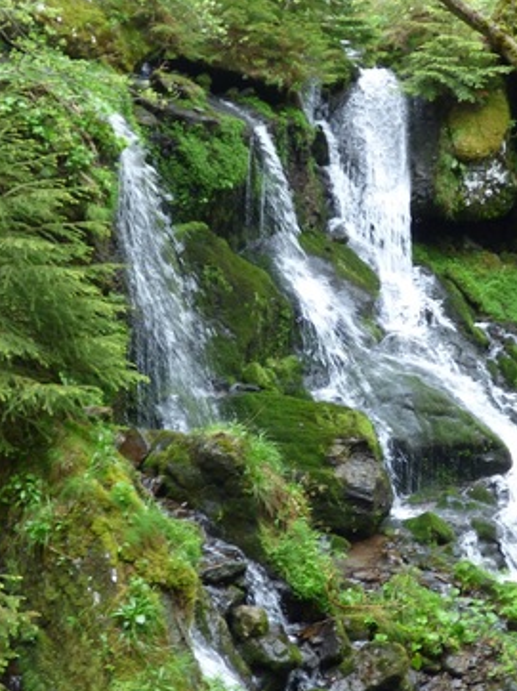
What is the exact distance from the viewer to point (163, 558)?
534 cm

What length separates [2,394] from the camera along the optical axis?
5.04m

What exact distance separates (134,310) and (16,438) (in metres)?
4.46

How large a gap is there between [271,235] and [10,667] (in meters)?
9.59

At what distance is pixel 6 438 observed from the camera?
549 centimetres

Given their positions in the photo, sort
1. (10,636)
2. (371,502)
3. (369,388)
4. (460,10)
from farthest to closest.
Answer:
(369,388) > (371,502) > (10,636) > (460,10)

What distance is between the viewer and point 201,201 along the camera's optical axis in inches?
473

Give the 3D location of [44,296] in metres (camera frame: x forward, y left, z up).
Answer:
(5.44, 1.37, 0.32)

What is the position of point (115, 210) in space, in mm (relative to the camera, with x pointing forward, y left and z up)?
(9959, 1690, 1608)

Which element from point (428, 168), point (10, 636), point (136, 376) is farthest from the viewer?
point (428, 168)

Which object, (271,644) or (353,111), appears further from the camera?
(353,111)

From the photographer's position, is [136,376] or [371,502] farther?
[371,502]

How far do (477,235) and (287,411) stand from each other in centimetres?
880

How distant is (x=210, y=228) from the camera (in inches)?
493

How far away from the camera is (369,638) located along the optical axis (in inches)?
291

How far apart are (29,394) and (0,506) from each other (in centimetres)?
81

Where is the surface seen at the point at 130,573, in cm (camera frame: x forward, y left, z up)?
(512, 77, -138)

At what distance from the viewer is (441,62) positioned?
1538 centimetres

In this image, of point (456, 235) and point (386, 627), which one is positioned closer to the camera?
point (386, 627)

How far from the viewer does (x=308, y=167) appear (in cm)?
1497

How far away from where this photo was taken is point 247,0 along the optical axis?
13.6 meters

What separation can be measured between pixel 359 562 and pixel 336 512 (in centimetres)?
63

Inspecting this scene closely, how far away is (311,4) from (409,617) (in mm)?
11505
